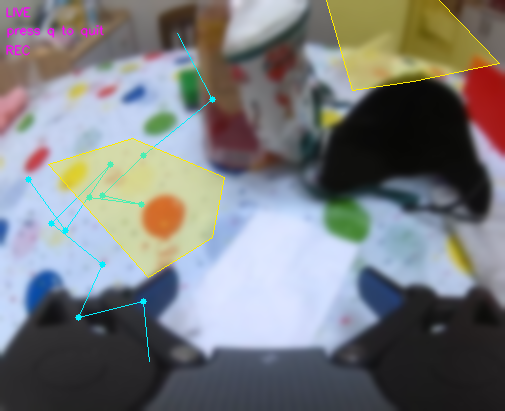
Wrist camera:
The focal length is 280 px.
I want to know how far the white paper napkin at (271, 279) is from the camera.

18.9 centimetres

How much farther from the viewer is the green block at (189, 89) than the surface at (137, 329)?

26.2 centimetres

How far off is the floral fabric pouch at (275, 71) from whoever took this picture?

16.8 centimetres

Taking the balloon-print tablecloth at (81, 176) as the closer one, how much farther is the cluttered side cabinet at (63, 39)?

27.9 centimetres

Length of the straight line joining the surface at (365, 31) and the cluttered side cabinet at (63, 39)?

124.8 centimetres

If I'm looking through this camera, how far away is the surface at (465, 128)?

17.1 centimetres

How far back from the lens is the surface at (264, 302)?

17.7 centimetres

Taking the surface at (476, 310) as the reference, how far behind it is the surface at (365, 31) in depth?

102.1 centimetres

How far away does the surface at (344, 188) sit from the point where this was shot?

23.4 centimetres

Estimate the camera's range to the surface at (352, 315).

16.9 centimetres

